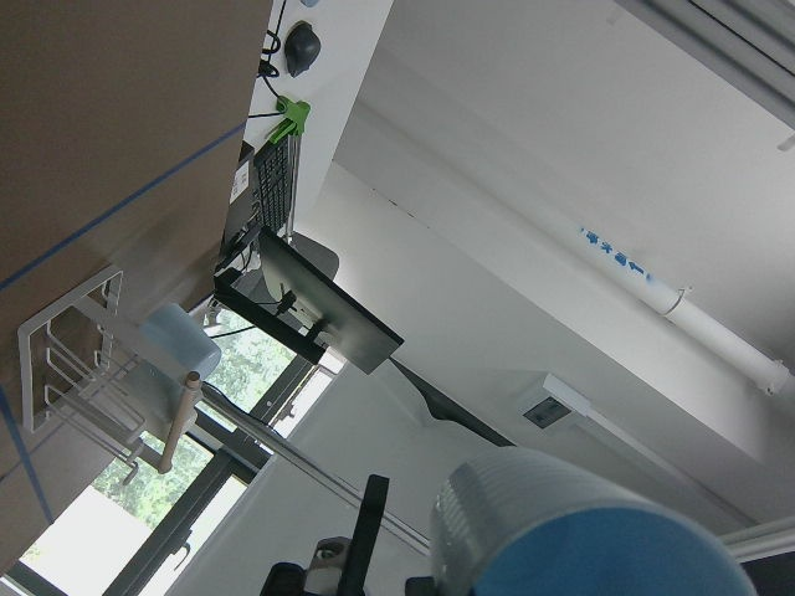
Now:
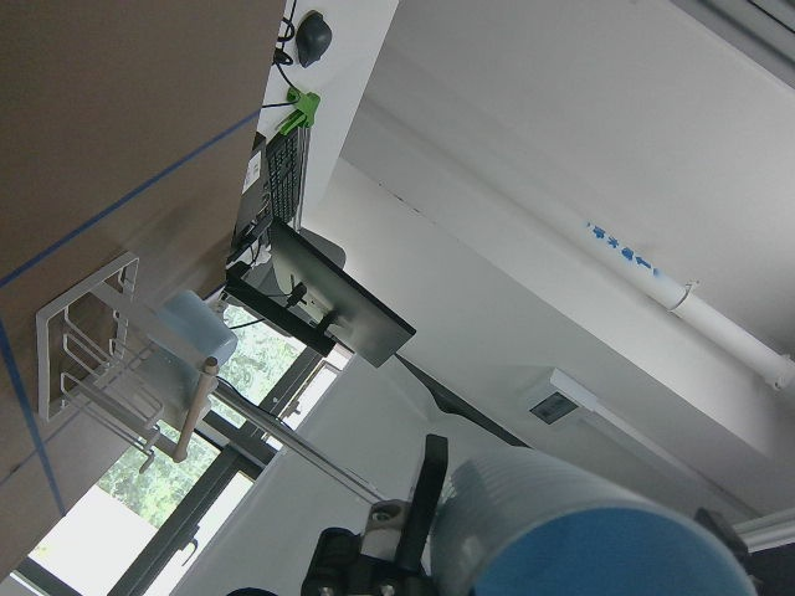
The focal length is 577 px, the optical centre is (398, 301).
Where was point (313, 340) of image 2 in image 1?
[303, 348]
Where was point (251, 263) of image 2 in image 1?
[242, 269]
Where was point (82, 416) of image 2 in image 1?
[67, 427]
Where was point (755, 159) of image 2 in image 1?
[748, 166]
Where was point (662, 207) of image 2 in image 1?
[656, 213]
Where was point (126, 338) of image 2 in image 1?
[111, 350]
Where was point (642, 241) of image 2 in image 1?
[636, 246]
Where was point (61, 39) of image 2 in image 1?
[37, 60]
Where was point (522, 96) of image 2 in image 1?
[516, 101]
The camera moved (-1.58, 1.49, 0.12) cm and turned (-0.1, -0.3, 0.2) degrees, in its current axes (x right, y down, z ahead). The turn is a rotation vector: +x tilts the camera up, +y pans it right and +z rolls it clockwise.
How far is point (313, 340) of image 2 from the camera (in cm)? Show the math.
Match in image 1: (303, 348)
Lens distortion: small
With the camera's turn undone = (303, 348) rotated by (0.1, 0.3, -0.2) degrees = (306, 347)
Shift in x = 306 - 313 = -7 px, too small to triangulate
Estimated depth ≈ 121.1 cm
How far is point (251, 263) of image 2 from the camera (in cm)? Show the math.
Match in image 1: (242, 269)
Lens distortion: small
With the camera's turn undone = (242, 269) rotated by (0.1, 0.3, -0.2) degrees = (245, 269)
Shift in x = 245 - 251 = -6 px, too small to triangulate
Estimated depth ≈ 147.4 cm
